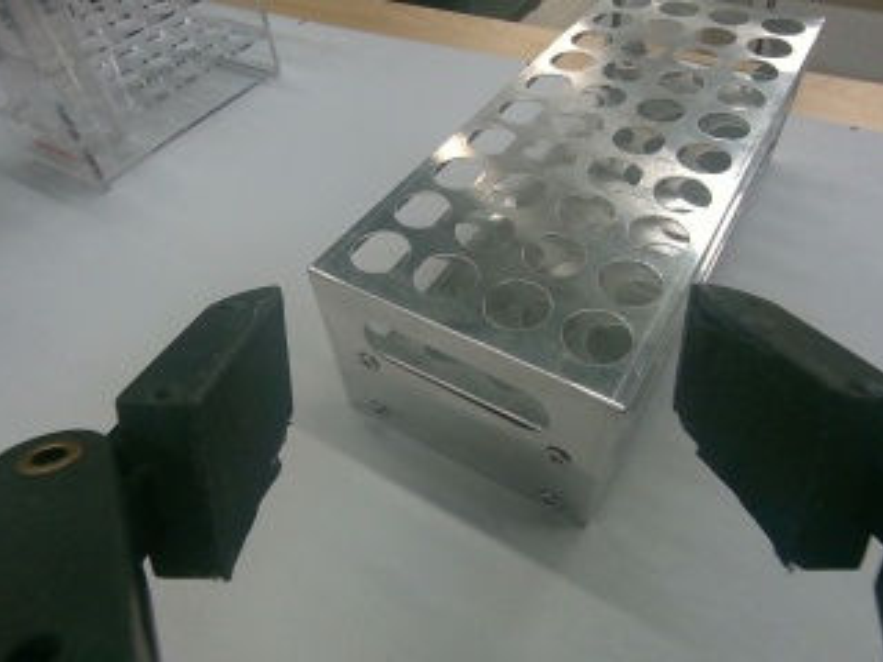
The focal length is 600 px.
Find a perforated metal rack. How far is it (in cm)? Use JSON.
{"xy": [503, 282], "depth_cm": 17.5}
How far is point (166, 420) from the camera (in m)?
0.069
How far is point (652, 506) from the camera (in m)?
0.205
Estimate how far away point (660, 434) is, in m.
0.223
